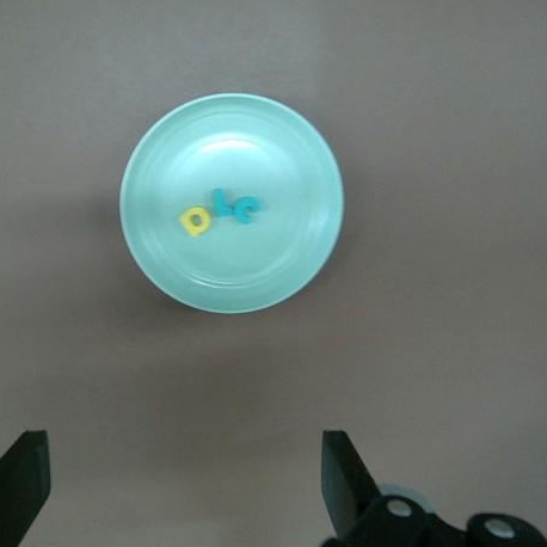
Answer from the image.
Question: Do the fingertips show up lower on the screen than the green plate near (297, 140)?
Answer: yes

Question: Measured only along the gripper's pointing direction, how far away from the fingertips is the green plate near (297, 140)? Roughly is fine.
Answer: around 10in

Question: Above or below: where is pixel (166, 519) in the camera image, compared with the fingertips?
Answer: below

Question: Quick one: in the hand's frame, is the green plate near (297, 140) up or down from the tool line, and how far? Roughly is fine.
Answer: 6in up

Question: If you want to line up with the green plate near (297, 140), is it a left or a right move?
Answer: right

